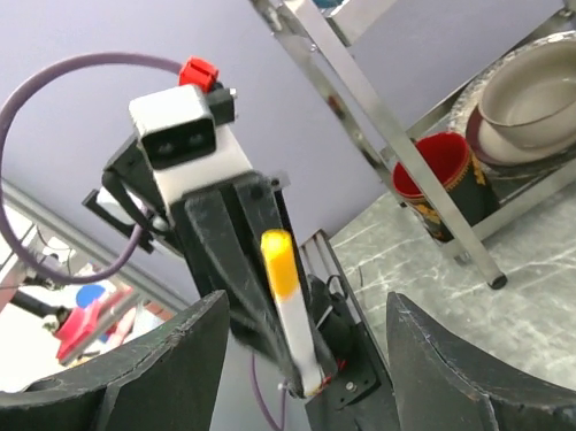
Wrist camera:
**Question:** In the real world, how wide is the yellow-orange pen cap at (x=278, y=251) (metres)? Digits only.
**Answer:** 0.012

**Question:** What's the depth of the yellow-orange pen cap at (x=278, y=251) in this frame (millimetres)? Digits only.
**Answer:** 184

